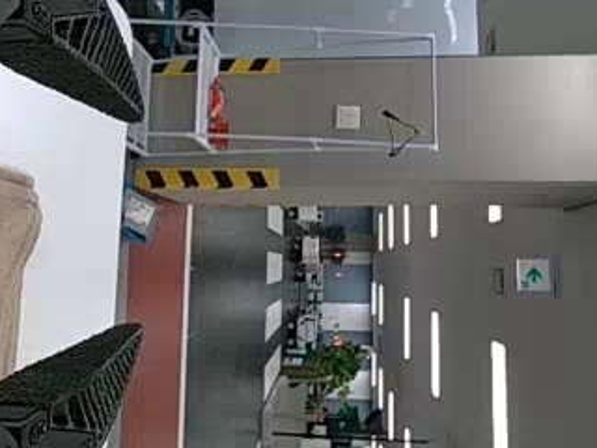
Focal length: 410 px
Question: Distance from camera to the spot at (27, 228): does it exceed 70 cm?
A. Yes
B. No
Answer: B

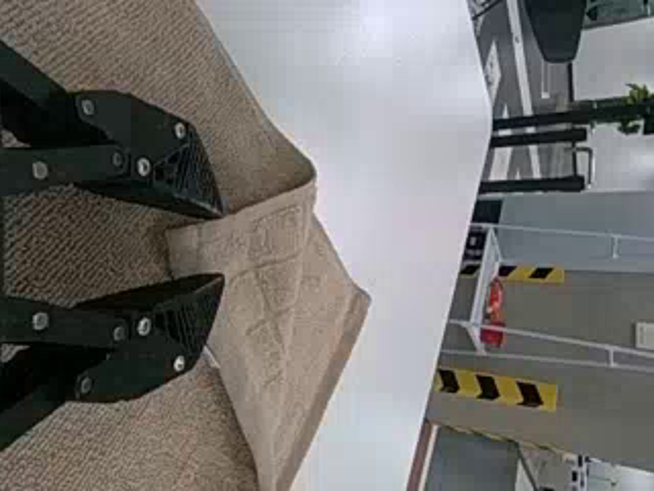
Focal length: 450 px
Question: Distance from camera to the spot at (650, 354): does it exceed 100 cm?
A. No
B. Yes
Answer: B

